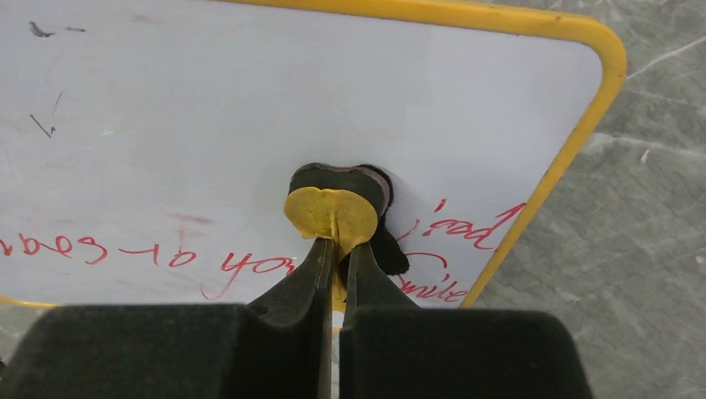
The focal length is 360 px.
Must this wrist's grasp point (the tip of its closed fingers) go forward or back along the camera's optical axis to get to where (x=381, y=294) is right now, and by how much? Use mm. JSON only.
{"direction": "back", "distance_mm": 66}

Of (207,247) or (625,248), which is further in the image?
(625,248)

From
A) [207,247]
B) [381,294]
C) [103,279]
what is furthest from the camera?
[103,279]

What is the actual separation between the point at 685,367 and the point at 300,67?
0.309 metres

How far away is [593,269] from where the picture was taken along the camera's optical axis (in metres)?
0.238

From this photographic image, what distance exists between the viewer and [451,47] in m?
0.110

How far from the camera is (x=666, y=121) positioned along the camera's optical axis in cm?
22.6

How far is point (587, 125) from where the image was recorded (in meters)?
0.121

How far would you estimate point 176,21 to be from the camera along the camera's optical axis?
111 mm

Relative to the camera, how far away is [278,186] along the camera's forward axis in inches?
6.01

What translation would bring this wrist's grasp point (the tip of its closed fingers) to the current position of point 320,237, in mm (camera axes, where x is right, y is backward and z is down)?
(-9, 18, -4)

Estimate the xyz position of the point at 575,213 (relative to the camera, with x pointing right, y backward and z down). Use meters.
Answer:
(0.142, -0.235, 0.010)

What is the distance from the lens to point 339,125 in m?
0.129

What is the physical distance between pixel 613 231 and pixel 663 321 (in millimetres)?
70

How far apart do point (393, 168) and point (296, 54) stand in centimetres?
5.3

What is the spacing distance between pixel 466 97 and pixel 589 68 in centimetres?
3.7

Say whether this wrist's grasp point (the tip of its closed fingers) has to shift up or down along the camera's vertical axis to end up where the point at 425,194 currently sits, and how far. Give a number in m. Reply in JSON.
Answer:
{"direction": "up", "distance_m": 0.020}

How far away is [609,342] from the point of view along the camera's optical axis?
24.2cm

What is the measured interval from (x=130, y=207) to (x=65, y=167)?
3.0 centimetres

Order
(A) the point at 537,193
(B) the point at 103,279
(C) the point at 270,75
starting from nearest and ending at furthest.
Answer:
(C) the point at 270,75 → (A) the point at 537,193 → (B) the point at 103,279

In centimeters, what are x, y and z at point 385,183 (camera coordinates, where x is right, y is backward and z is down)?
(1.0, -13.7, -0.6)

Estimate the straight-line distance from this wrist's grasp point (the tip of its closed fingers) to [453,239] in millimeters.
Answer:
49

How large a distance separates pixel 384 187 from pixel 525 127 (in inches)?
2.10

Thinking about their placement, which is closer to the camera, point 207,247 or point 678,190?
point 207,247

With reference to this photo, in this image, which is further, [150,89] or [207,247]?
[207,247]

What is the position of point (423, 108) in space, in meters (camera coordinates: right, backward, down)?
(0.022, -0.122, -0.030)

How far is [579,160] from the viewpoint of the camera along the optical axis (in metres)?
0.232
